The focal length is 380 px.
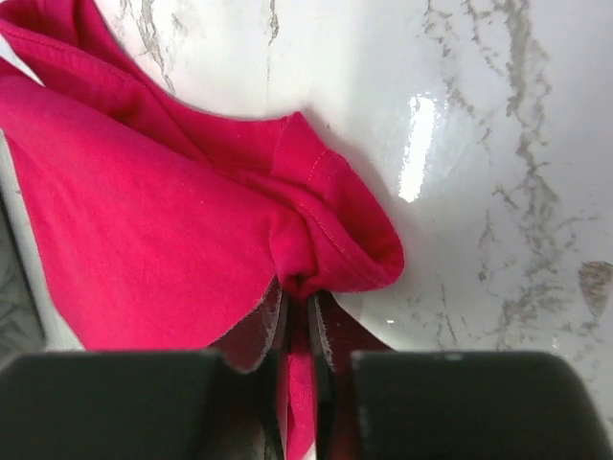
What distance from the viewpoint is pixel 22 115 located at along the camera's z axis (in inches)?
7.34

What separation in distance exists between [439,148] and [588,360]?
0.071 meters

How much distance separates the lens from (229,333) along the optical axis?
9.0cm

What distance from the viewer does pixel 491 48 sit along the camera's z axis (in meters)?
0.092

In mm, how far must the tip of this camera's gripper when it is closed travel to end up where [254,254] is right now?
22

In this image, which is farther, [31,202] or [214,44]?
[31,202]

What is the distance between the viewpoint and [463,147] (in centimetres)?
10.3

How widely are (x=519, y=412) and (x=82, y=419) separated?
0.119 feet

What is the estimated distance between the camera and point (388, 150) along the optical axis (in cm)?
11.7

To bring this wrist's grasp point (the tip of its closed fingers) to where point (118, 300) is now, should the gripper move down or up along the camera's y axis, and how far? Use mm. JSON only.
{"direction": "down", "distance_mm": 22}

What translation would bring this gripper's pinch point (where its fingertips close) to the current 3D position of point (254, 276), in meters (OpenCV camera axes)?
(-0.019, -0.002, 0.009)

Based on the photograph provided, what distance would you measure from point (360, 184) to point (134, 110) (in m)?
0.123

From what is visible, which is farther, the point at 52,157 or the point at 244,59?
the point at 52,157

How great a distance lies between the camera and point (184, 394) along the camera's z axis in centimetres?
3.2

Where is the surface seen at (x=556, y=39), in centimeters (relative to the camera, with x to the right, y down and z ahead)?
(5.7, -4.3, 8.4)

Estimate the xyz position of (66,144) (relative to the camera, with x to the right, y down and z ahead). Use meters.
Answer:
(-0.114, -0.041, 0.177)

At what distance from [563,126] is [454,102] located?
27 millimetres

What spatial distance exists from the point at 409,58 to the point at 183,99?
0.104m

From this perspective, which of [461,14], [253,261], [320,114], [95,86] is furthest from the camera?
[95,86]

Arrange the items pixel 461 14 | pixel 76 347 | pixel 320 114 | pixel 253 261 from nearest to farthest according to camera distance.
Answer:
1. pixel 461 14
2. pixel 320 114
3. pixel 253 261
4. pixel 76 347

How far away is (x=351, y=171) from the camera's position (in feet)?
0.405

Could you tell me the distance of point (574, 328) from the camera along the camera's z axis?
10.1cm

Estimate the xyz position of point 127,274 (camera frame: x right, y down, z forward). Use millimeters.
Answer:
(-100, 25, 211)

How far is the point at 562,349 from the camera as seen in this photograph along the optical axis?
0.105m

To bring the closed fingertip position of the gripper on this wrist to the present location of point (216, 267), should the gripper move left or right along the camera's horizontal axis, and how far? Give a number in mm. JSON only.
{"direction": "left", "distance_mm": 38}

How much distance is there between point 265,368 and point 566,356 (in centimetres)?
9.2
